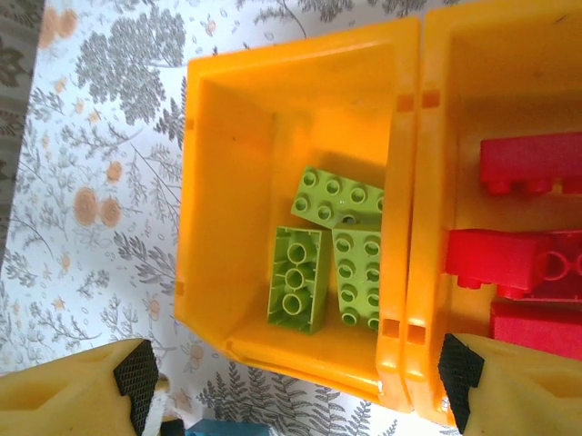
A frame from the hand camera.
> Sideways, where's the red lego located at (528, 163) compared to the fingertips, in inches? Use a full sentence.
The side-to-side move that centers the gripper on the red lego located at (528, 163) is 4.1in right.
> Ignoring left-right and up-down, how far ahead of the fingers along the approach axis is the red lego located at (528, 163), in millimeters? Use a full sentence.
Projected onto the approach axis, the distance from the fingertips to the red lego located at (528, 163) comes to 80mm.
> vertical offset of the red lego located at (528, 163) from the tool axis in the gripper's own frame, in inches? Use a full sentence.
The gripper's vertical error to the red lego located at (528, 163), expressed in its own frame, is 1.1in up.
